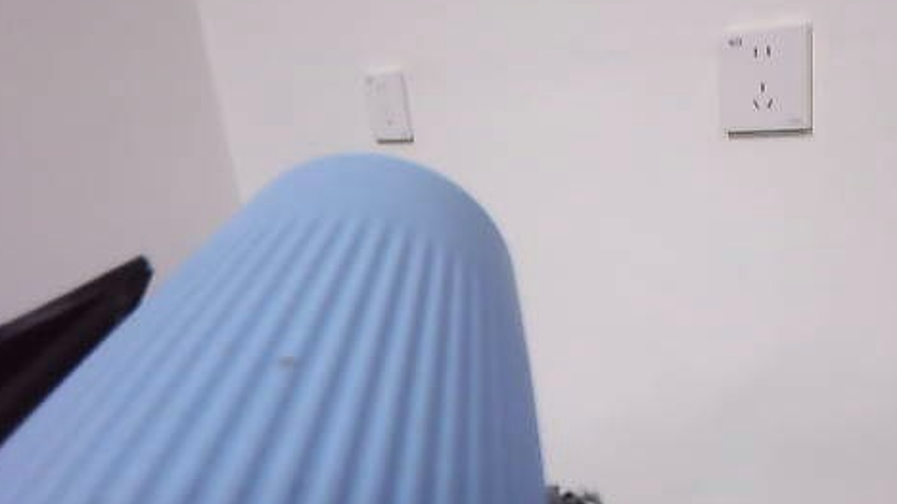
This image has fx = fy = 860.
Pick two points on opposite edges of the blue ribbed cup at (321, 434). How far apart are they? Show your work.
Actual size: about 6.1 cm
Edges: (20, 428), (537, 440)
Size in the image = sqrt((537 - 20)^2 + (440 - 428)^2) = 517 px
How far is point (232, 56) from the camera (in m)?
1.069
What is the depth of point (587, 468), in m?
1.015
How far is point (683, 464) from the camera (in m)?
0.931
